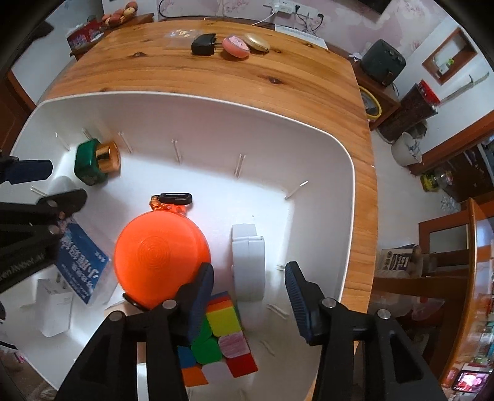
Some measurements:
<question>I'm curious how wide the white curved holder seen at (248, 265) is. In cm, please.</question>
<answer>Something like 1.9 cm.</answer>
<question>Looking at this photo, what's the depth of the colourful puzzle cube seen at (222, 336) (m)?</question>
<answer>It's roughly 0.099 m from the lens.</answer>
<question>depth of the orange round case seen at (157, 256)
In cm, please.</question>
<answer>Around 11.3 cm.</answer>
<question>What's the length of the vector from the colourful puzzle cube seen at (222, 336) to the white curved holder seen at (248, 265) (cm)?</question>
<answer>Around 4.8 cm, point to point.</answer>
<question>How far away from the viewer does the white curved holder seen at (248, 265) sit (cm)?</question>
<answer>11.1 cm.</answer>
